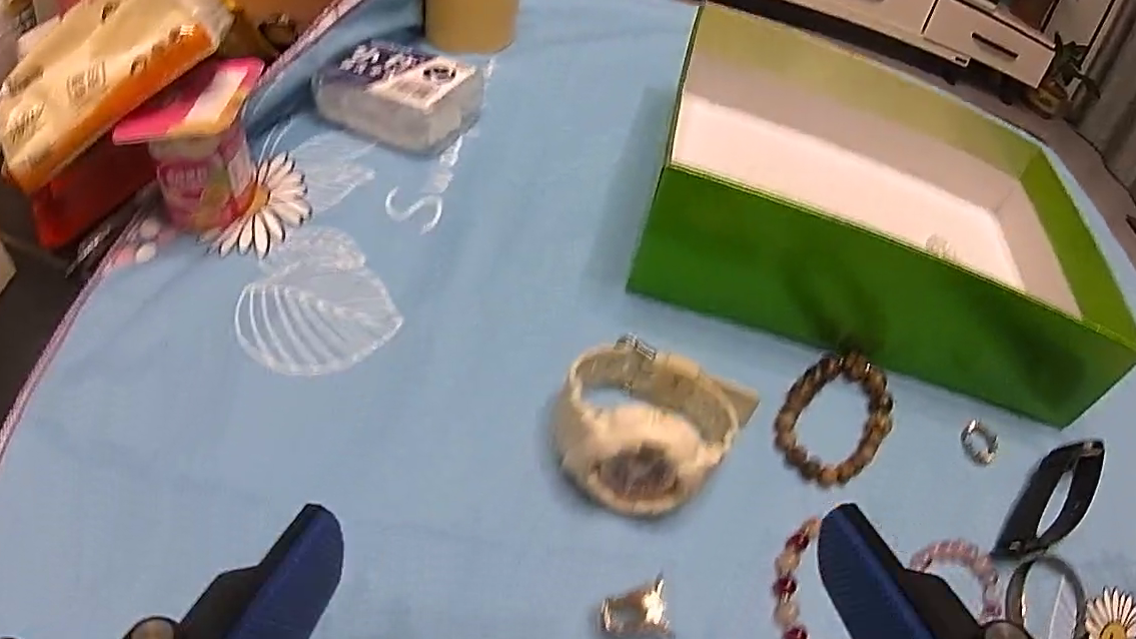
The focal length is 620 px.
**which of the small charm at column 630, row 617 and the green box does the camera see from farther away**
The green box

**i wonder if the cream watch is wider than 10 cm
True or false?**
False

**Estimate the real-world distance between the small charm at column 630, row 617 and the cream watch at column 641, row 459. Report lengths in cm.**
5.2 cm

